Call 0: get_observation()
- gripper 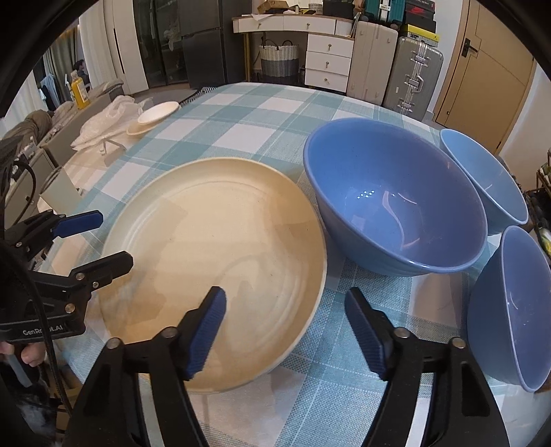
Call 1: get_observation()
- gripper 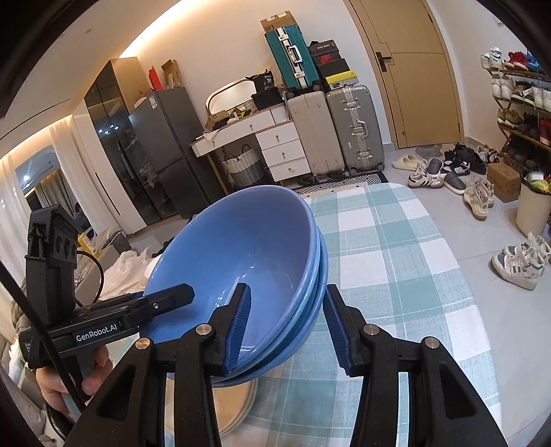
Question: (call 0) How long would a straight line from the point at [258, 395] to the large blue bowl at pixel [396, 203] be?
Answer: 9.1 inches

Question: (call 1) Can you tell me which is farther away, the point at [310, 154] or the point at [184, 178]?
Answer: the point at [184, 178]

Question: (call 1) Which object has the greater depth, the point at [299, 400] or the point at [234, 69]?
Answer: the point at [234, 69]

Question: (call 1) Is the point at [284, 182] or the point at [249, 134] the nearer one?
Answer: the point at [249, 134]

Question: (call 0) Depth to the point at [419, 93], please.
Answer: 41.2 inches

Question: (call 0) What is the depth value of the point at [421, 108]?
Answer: 44.8 inches

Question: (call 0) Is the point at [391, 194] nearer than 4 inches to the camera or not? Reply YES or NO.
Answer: NO

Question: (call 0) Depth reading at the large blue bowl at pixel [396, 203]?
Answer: 8.3 inches

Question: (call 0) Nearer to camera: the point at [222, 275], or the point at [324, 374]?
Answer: the point at [324, 374]

